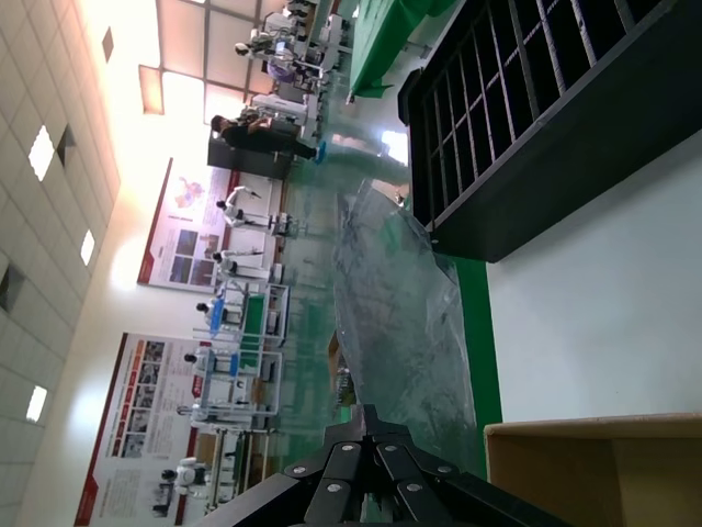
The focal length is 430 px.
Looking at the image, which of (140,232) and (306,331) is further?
(140,232)

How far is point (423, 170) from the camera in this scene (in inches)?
27.97

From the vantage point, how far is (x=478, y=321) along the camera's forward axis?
994 mm

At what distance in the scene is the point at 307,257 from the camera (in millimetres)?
6056

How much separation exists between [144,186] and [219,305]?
10.333 feet

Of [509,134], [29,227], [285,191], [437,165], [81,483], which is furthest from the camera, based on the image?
[285,191]

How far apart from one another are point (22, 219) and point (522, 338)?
5.939 meters

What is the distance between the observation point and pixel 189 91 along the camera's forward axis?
26.668ft

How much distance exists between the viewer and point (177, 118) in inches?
340.01

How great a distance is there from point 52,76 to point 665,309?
21.122 feet

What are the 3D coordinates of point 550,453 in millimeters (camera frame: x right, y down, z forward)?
(200, 190, 422)

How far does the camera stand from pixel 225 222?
8205mm

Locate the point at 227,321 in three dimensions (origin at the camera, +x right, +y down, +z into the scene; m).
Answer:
(-1.862, 0.923, 6.656)

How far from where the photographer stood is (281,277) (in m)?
7.713

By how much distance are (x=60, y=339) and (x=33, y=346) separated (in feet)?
2.614

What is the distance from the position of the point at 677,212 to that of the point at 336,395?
1.069 meters

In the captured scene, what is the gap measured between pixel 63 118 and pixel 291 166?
154.04 inches

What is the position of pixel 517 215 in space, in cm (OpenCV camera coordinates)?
(22.4, -6.0, 56.8)

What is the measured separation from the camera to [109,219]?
758.7 centimetres

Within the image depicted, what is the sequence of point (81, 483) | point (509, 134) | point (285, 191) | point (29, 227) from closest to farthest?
point (509, 134) < point (29, 227) < point (81, 483) < point (285, 191)

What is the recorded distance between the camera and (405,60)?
2.132m

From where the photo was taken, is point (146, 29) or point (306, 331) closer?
point (306, 331)

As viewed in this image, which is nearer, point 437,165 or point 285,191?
point 437,165
